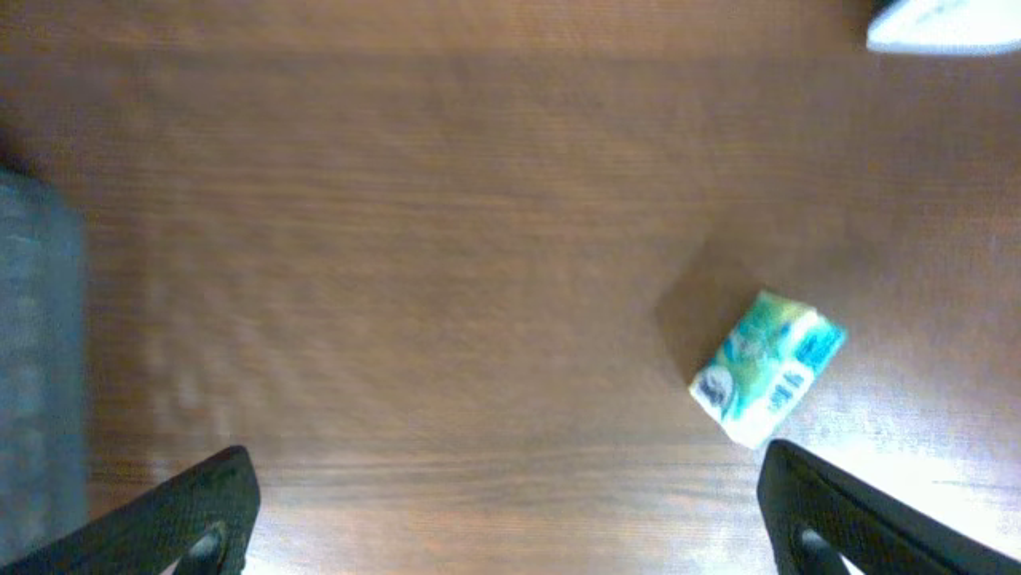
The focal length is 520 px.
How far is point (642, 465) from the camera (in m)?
0.323
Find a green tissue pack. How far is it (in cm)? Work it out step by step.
Pixel: (777, 350)
Edge pixels: (720, 424), (810, 307)
Span in the image = sqrt((810 - 720)^2 + (424 - 307)^2) = 148 px
Actual span ≈ 7.5 cm
Depth = focal length * actual span / span in the image = 520 * 7.5 / 148 = 26.4 cm
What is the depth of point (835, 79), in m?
0.290
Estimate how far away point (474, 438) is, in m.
0.322
